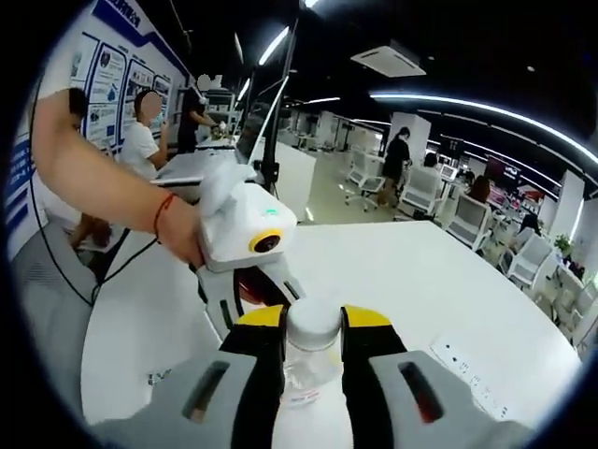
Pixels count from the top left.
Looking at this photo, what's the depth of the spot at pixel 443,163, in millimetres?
I'd say 2856 millimetres.
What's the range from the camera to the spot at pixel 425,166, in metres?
2.438 metres, roughly.
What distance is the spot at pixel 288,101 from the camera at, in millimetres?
Depth: 4723 millimetres.
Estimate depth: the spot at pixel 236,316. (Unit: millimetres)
134 millimetres, roughly.
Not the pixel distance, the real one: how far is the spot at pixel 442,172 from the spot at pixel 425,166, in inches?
My estimate is 27.8 inches.
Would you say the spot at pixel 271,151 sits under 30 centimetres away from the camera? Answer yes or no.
No.
